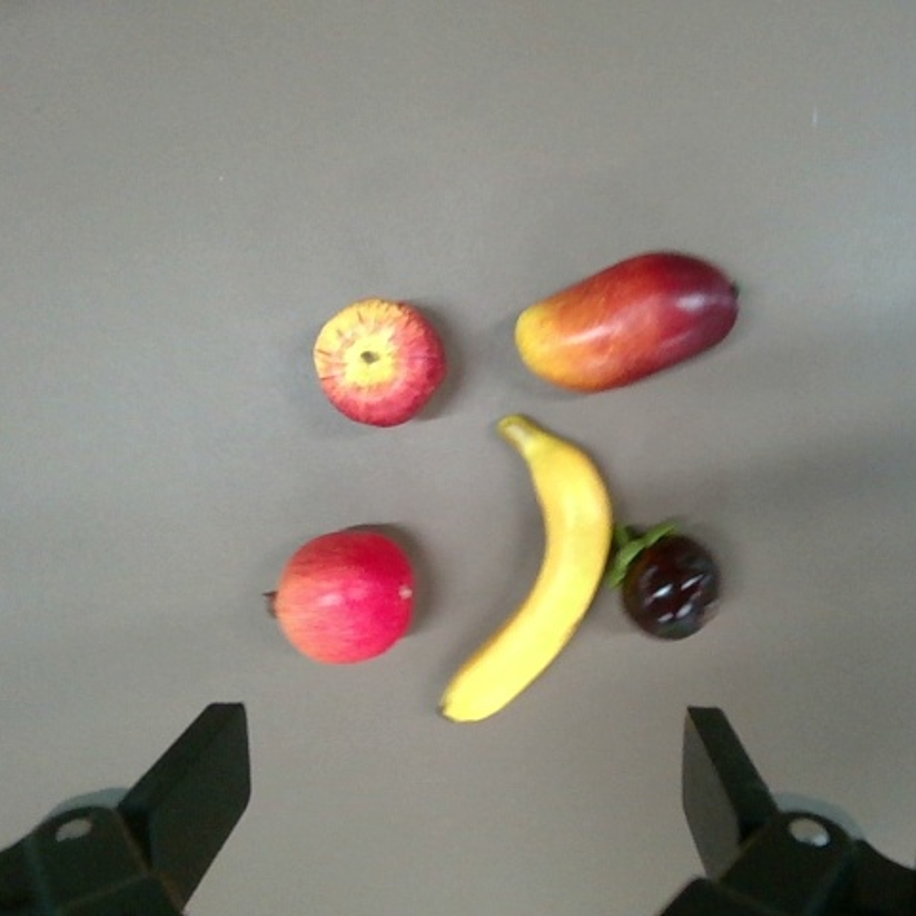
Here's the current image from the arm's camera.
Planning a pinch grasp: is the apple located at column 380, row 357 narrower than the 0.05 meters finger gap?

No

Between the banana located at column 571, row 491 and the apple located at column 380, row 357, what's the distance (m)? Tell me briefly.

~0.130 meters

is the red fruit located at column 342, row 602 over 0.03 meters wide

Yes

